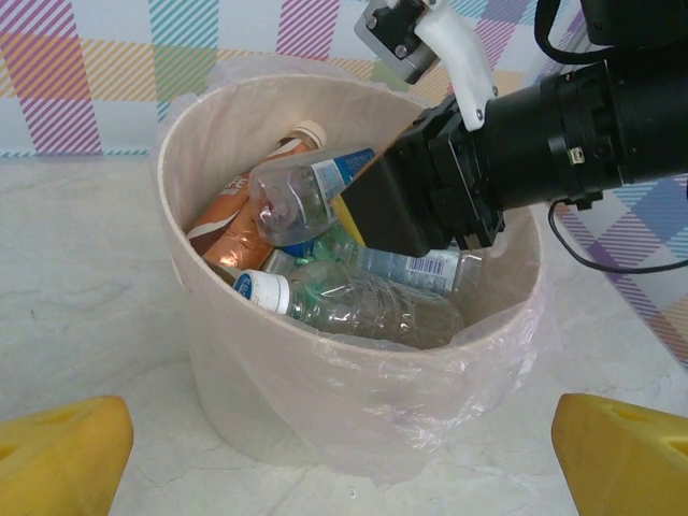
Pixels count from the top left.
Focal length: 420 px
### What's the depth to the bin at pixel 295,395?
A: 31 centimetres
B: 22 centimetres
B

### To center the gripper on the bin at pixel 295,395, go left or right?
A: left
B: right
A

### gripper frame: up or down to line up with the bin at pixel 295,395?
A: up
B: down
B

